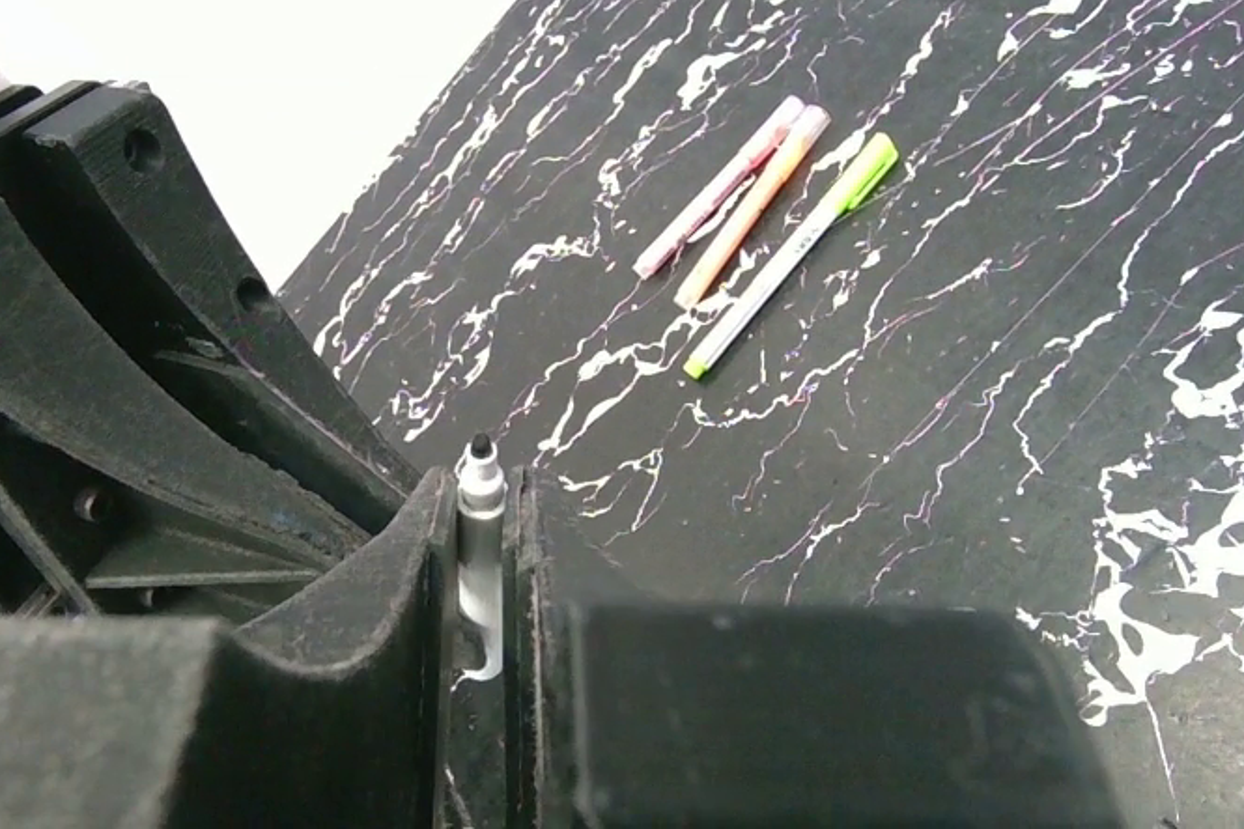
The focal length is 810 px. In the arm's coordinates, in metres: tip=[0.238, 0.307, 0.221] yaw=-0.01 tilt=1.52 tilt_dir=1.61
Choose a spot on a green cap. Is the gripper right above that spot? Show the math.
Green cap: pixel (876, 157)
Spot straight below the gripper: (856, 705)
Error right in the image ≈ 0.072 m
Error up in the image ≈ 0.223 m
Image right, in the arm's axes = (cos(yaw), sin(yaw)) = (cos(-0.01), sin(-0.01)) = (1.000, -0.010)
Image up, in the arm's axes = (-sin(yaw), cos(yaw)) = (0.010, 1.000)
Move = error right * image right + error up * image up = 0.072 * (1.000, -0.010) + 0.223 * (0.010, 1.000) = (0.074, 0.222) m
New position = tip + move = (0.238, 0.307) + (0.074, 0.222) = (0.312, 0.529) m
Length of the move = sqrt(0.074^2 + 0.222^2) = 0.234 m
Lined up (within 0.02 m)? 0.234 >= 0.02, so no
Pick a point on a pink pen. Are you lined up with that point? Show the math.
Pink pen: pixel (766, 139)
Spot straight below the gripper: (856, 705)
Error right in the image ≈ 0.028 m, ignoring height (the point only appears left of the landing spot because of the viewpoint)
Error up in the image ≈ 0.270 m
Image right, in the arm's axes = (cos(yaw), sin(yaw)) = (cos(-0.01), sin(-0.01)) = (1.000, -0.010)
Image up, in the arm's axes = (-sin(yaw), cos(yaw)) = (0.010, 1.000)
Move = error right * image right + error up * image up = 0.028 * (1.000, -0.010) + 0.270 * (0.010, 1.000) = (0.031, 0.270) m
New position = tip + move = (0.238, 0.307) + (0.031, 0.270) = (0.269, 0.577) m
Length of the move = sqrt(0.031^2 + 0.270^2) = 0.272 m
Lined up (within 0.02 m)? 0.272 >= 0.02, so no
